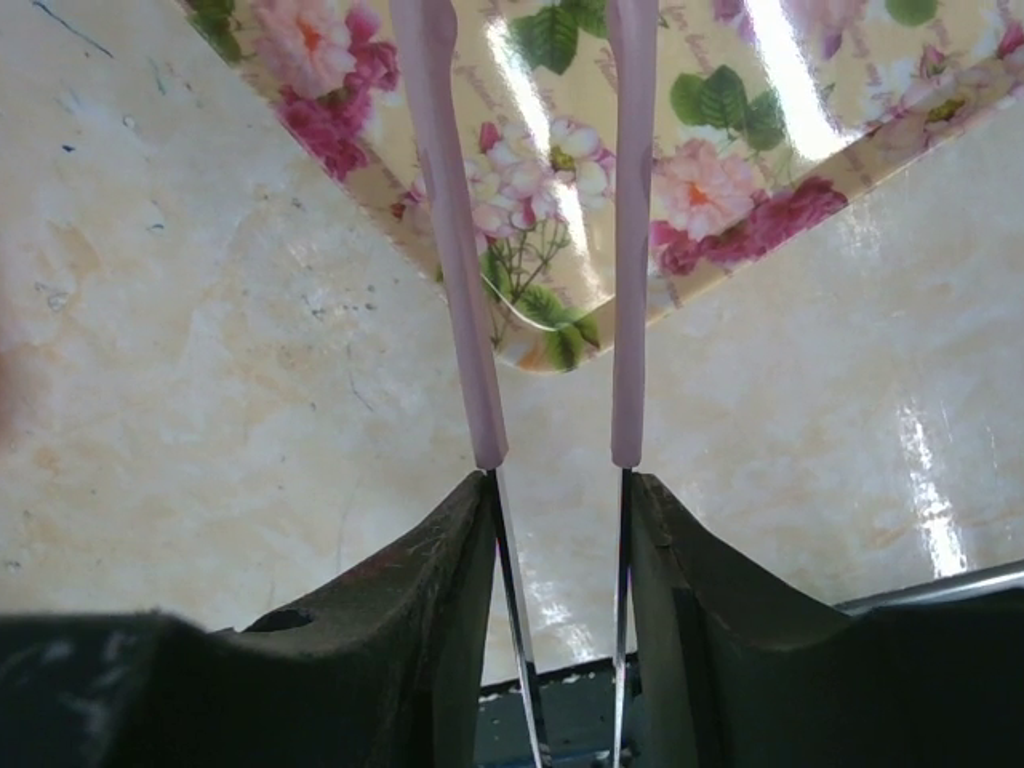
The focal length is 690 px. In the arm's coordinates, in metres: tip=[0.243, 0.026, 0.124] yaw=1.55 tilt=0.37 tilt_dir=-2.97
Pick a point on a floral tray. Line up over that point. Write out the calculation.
Floral tray: at (816, 88)
Going straight down, the gripper lands at: (594, 297)
Error right in the picture ≈ 0.065 m
Error up in the picture ≈ 0.069 m
Picture right, in the arm's axes = (cos(yaw), sin(yaw)) = (cos(1.55), sin(1.55)) = (0.021, 1.000)
Picture up, in the arm's axes = (-sin(yaw), cos(yaw)) = (-1.000, 0.021)
Move = error right * picture right + error up * picture up = 0.065 * (0.021, 1.000) + 0.069 * (-1.000, 0.021) = (-0.068, 0.066) m
Target = tip + move = (0.243, 0.026) + (-0.068, 0.066) = (0.175, 0.092) m
Distance to move = sqrt((-0.068)^2 + 0.066^2) = 0.095 m
Lined up to begin with (within 0.02 m)? 0.095 >= 0.02, so no
